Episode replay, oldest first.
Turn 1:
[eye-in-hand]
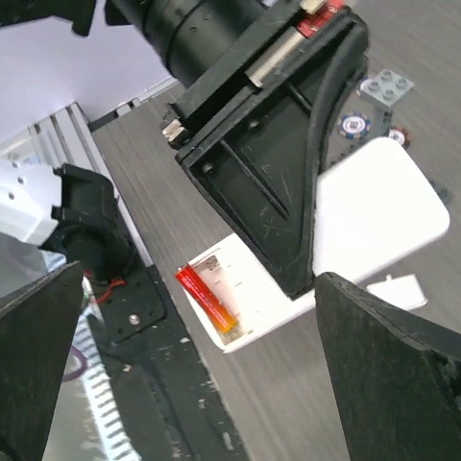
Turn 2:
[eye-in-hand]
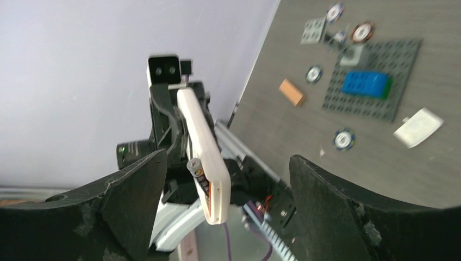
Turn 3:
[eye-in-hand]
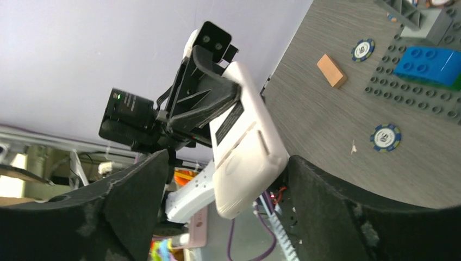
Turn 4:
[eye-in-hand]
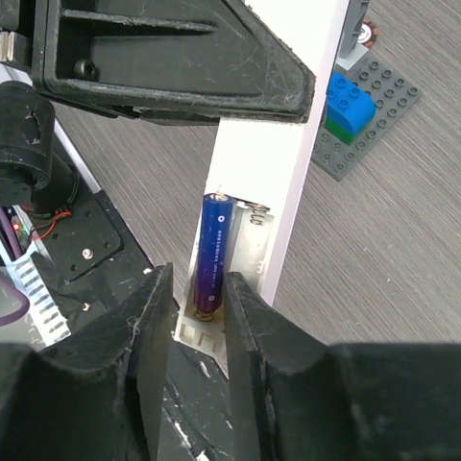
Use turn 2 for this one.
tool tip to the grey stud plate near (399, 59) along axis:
9 inches
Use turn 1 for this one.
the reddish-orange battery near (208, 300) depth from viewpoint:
9 inches
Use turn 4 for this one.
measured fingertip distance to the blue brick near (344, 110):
12 inches
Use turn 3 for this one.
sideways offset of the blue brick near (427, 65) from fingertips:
Right: 8 inches
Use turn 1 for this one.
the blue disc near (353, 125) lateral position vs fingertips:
Right: 7 inches
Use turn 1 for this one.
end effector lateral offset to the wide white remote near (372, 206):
Right: 3 inches
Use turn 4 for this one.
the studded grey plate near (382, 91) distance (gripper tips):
14 inches
